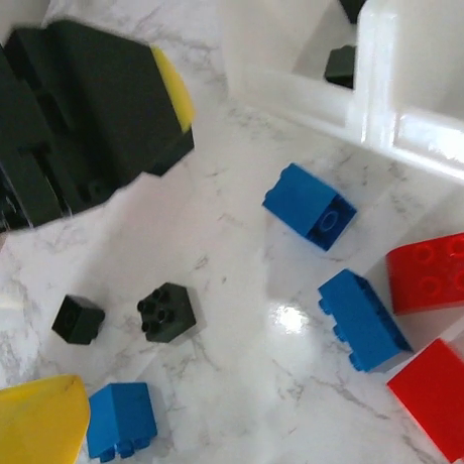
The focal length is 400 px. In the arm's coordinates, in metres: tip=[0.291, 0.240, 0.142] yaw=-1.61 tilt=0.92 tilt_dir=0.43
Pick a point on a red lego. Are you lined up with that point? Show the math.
Red lego: at (436, 387)
Going straight down, the gripper lands at: (399, 396)
Error right in the picture ≈ 0.016 m
Error up in the picture ≈ 0.003 m
Picture right, in the arm's axes = (cos(yaw), sin(yaw)) = (cos(-1.61), sin(-1.61)) = (-0.039, -0.999)
Picture up, in the arm's axes = (-sin(yaw), cos(yaw)) = (0.999, -0.039)
Move = error right × picture right + error up × picture up = 0.016 × (-0.039, -0.999) + 0.003 × (0.999, -0.039) = (0.002, -0.016) m
New position = tip + move = (0.291, 0.240) + (0.002, -0.016) = (0.293, 0.224) m
Length of the move = √(0.002² + (-0.016)²) = 0.016 m
Lined up (within 0.02 m)? 0.016 < 0.02, so yes
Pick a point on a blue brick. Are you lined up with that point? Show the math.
Blue brick: at (122, 429)
Going straight down, the gripper lands at: (399, 396)
Error right in the picture ≈ -0.180 m
Error up in the picture ≈ -0.022 m
Picture right, in the arm's axes = (cos(yaw), sin(yaw)) = (cos(-1.61), sin(-1.61)) = (-0.039, -0.999)
Picture up, in the arm's axes = (-sin(yaw), cos(yaw)) = (0.999, -0.039)
Move = error right × picture right + error up × picture up = -0.180 × (-0.039, -0.999) + (-0.022) × (0.999, -0.039) = (-0.015, 0.181) m
New position = tip + move = (0.291, 0.240) + (-0.015, 0.181) = (0.276, 0.421) m
Length of the move = √((-0.015)² + 0.181²) = 0.182 m
Lined up (within 0.02 m)? 0.182 ≥ 0.02, so no
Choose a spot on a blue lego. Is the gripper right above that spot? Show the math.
Blue lego: at (302, 201)
Going straight down, the gripper lands at: (399, 396)
Error right in the picture ≈ -0.043 m
Error up in the picture ≈ 0.102 m
Picture right, in the arm's axes = (cos(yaw), sin(yaw)) = (cos(-1.61), sin(-1.61)) = (-0.039, -0.999)
Picture up, in the arm's axes = (-sin(yaw), cos(yaw)) = (0.999, -0.039)
Move = error right × picture right + error up × picture up = -0.043 × (-0.039, -0.999) + 0.102 × (0.999, -0.039) = (0.104, 0.039) m
New position = tip + move = (0.291, 0.240) + (0.104, 0.039) = (0.395, 0.279) m
Length of the move = √(0.104² + 0.039²) = 0.111 m
Lined up (within 0.02 m)? 0.111 ≥ 0.02, so no
